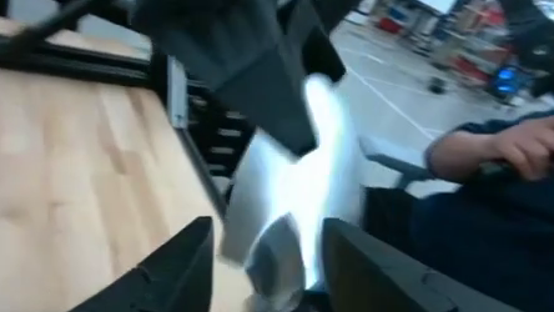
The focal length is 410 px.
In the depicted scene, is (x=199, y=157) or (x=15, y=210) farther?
(x=199, y=157)

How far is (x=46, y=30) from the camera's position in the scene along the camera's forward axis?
1.825ft

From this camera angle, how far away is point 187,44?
0.522 feet

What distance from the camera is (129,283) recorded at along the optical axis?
0.216 feet

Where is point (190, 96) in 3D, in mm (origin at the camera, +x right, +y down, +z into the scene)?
(-162, -110, 739)

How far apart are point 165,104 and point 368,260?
2.029 feet

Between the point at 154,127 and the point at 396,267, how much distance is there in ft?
1.806

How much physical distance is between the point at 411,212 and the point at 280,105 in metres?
0.766

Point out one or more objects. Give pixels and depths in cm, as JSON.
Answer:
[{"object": "trowel", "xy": [286, 229], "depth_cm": 15.8}]

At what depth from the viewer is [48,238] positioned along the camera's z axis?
13.93 inches

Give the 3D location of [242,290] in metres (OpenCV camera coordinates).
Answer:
(-0.036, 0.139, 0.415)

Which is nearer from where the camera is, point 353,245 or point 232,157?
point 353,245

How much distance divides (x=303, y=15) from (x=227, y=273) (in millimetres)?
293

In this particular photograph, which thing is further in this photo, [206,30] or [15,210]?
[15,210]

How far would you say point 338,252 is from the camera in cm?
9.6

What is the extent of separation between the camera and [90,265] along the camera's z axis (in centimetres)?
35.3

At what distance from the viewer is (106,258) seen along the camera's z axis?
0.366m

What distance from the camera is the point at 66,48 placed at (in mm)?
607
